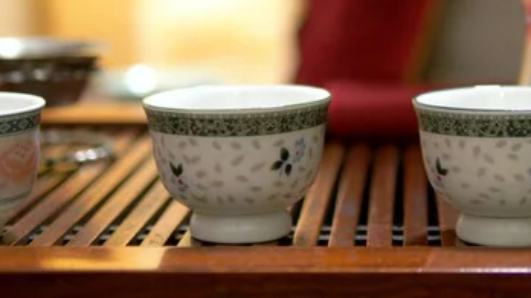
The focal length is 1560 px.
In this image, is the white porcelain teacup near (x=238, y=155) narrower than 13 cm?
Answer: Yes
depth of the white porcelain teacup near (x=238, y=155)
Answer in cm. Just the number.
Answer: 56.2
